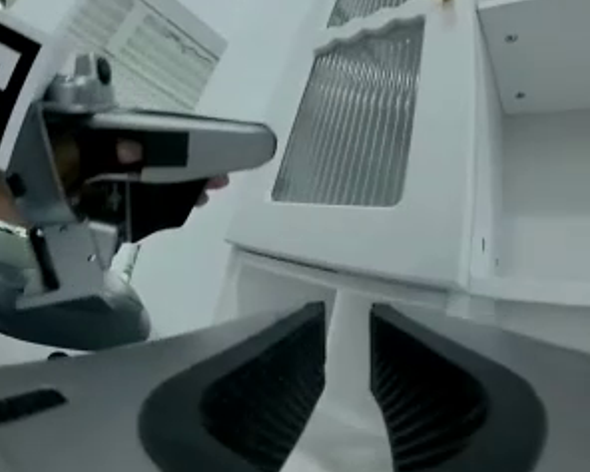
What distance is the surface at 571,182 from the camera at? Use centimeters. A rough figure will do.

33 cm

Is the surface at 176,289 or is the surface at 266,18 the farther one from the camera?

the surface at 266,18

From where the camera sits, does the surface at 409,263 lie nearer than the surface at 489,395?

no

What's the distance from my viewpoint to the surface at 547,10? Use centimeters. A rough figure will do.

20 cm

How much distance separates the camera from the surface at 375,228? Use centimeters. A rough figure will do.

26 cm

